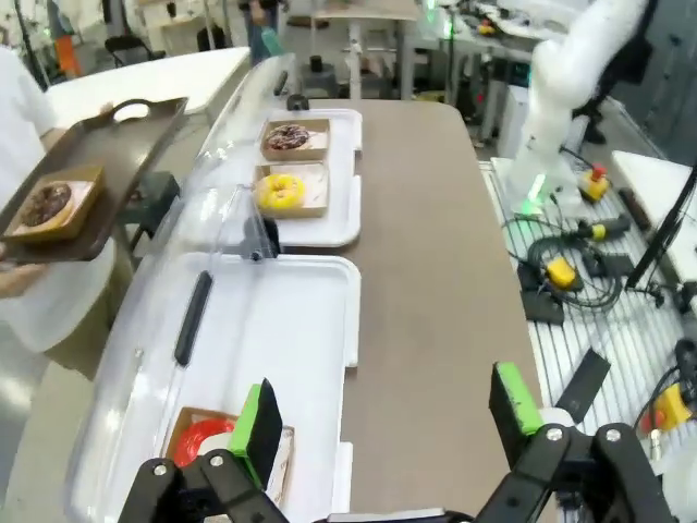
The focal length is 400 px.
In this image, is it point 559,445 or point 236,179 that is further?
point 236,179

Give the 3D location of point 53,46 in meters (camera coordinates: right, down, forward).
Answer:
(-3.302, -2.479, 3.035)

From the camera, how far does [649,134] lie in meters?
2.50

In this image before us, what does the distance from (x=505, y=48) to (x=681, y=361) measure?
198.5cm

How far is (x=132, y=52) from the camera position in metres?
2.92

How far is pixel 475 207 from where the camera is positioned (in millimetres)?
706

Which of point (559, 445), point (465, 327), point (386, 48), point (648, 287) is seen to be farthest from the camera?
point (386, 48)

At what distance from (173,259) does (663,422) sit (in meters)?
0.81

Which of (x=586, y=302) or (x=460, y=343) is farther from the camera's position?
(x=586, y=302)

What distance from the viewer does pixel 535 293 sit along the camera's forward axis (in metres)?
0.73

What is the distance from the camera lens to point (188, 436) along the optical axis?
0.40 metres

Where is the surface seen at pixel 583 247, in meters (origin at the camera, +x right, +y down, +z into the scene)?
(0.552, -0.044, 0.813)

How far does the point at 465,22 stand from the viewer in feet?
7.17

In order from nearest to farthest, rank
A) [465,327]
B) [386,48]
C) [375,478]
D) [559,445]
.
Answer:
[559,445]
[375,478]
[465,327]
[386,48]

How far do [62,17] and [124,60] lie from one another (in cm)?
131.1

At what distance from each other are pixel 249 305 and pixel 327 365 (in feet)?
0.48

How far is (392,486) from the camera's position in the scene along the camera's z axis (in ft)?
1.31

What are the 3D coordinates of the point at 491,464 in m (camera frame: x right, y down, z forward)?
(0.172, 0.236, 0.411)

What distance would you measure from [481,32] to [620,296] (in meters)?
2.00

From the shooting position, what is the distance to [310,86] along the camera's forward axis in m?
2.44

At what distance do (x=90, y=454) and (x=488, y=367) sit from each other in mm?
473

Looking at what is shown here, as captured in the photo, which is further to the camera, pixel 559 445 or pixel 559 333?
pixel 559 333

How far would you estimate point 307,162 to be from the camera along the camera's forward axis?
0.78 meters
